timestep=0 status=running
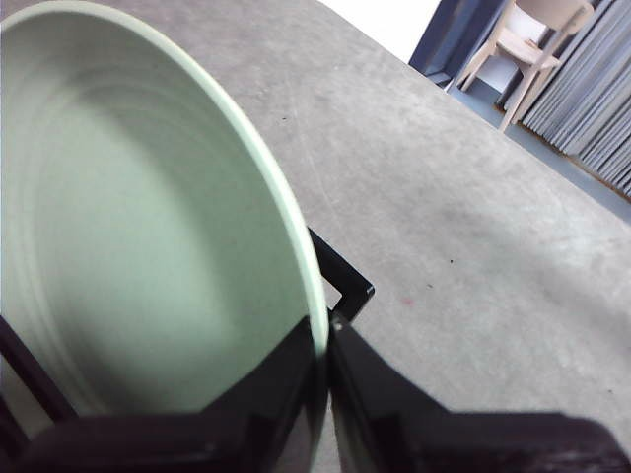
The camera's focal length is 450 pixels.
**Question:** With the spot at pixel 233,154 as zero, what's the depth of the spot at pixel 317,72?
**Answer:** 50.9 cm farther.

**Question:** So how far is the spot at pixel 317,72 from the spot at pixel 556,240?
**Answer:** Looks like 39.2 cm.

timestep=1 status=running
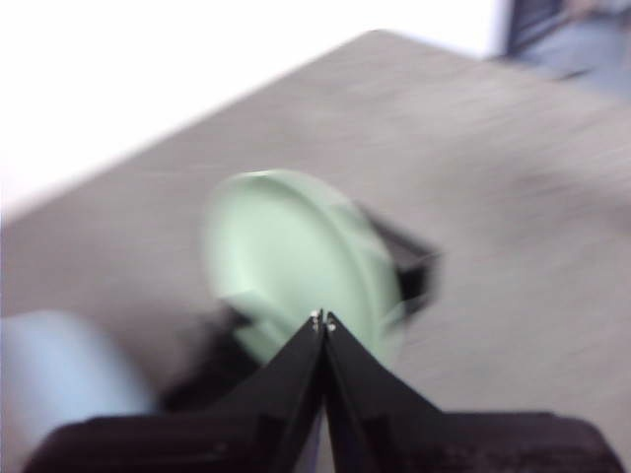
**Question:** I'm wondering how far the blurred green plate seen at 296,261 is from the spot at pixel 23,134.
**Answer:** Around 45.5 cm.

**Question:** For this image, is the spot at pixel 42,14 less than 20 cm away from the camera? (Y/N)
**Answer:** N

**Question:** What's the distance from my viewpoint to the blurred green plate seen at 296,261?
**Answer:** Close to 38.8 cm.

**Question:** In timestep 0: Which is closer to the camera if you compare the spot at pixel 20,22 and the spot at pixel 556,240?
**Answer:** It's the spot at pixel 20,22.

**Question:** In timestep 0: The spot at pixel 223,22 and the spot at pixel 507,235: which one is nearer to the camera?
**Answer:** The nearer one is the spot at pixel 507,235.

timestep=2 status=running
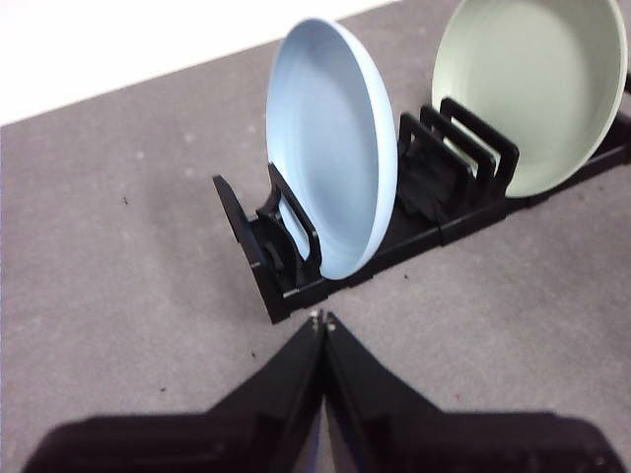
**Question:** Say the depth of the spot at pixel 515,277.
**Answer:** Approximately 37.7 cm.

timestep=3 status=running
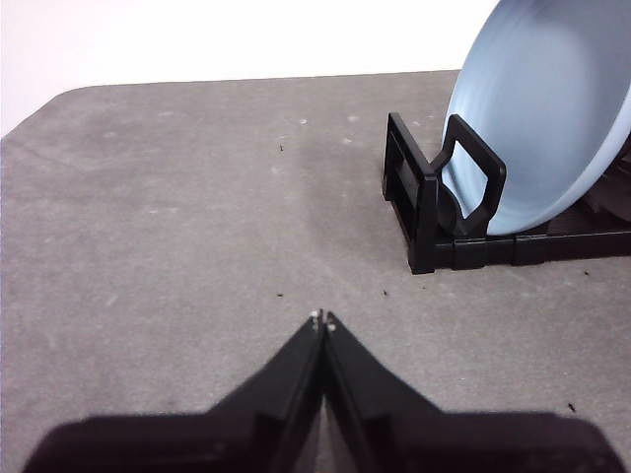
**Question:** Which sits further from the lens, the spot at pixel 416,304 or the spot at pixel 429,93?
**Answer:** The spot at pixel 429,93 is further.

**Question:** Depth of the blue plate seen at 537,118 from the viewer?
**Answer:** Maybe 33.2 cm.

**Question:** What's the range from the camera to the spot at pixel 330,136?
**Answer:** 52.2 cm from the camera.

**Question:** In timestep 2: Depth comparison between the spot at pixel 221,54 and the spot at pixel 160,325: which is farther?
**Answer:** The spot at pixel 221,54 is farther.

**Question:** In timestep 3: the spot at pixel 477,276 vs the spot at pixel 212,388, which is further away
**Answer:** The more distant is the spot at pixel 477,276.

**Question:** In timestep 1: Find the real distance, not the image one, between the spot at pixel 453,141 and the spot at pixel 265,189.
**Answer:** My estimate is 40.3 cm.

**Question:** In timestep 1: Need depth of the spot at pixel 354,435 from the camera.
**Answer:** Around 7.9 cm.

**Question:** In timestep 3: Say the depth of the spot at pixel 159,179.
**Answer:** Around 43.8 cm.

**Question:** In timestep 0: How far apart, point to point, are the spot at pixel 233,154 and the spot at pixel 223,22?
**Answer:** 58.8 cm or so.

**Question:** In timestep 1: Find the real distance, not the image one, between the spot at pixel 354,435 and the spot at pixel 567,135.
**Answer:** Straight line: 72.7 cm.

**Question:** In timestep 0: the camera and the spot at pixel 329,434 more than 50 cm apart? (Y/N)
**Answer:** N

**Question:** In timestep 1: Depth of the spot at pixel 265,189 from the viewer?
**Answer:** That's 38.3 cm.

